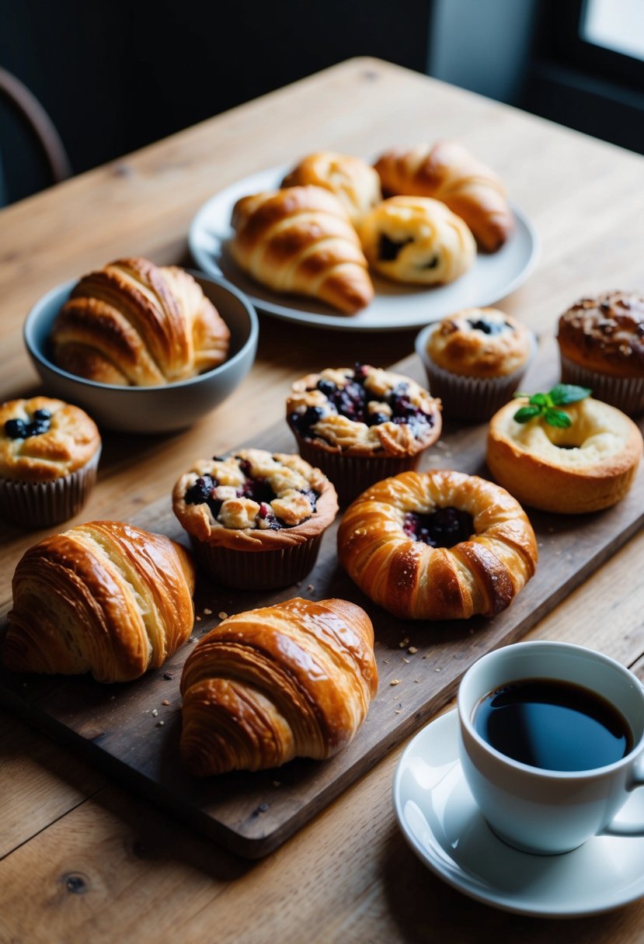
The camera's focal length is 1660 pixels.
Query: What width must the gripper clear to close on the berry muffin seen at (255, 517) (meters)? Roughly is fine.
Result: Approx. 0.09 m.
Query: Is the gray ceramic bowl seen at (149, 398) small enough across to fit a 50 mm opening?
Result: No.
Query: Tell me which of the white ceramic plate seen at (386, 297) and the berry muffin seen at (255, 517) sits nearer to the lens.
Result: The berry muffin.
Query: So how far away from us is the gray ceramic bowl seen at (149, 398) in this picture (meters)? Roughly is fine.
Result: Approx. 1.02 m.
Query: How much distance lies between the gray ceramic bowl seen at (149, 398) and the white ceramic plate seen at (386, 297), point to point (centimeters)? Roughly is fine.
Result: Approx. 24 cm.
